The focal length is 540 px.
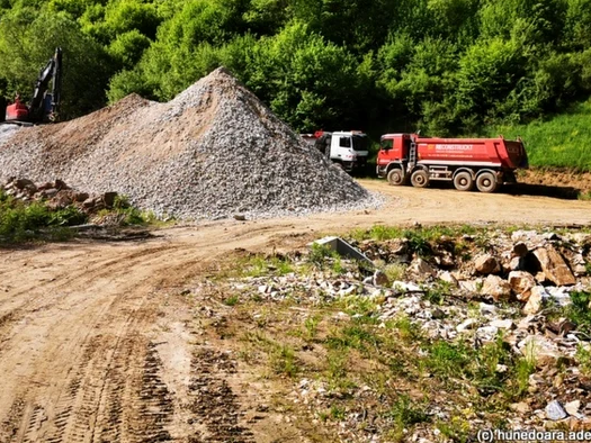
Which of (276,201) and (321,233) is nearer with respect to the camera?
(321,233)

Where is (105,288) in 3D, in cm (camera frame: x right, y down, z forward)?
(-293, 103, 825)

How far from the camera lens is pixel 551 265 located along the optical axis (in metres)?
11.3

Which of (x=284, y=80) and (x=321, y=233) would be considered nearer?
(x=321, y=233)

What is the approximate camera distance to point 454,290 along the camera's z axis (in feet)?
29.5

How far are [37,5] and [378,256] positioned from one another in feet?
258

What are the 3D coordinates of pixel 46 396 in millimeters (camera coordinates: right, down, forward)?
(-2127, 1497, 4575)

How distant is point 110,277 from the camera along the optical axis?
29.3ft

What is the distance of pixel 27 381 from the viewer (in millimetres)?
4843

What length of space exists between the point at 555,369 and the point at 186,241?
27.7 ft

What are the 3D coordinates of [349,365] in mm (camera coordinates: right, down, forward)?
(544, 1468, 5598)

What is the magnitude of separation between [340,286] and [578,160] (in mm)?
19915

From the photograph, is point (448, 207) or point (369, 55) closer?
point (448, 207)

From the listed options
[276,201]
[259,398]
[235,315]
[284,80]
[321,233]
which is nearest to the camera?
[259,398]

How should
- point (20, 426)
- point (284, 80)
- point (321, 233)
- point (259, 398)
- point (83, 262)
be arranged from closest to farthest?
point (20, 426) < point (259, 398) < point (83, 262) < point (321, 233) < point (284, 80)

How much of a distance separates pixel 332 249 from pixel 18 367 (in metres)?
6.60

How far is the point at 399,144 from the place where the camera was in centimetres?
2529

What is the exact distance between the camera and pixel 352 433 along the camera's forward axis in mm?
4313

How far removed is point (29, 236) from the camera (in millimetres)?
11787

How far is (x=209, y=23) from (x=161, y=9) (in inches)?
671

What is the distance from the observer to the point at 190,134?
58.4ft

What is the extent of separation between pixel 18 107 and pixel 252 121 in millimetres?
16099

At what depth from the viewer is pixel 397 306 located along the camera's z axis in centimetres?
741
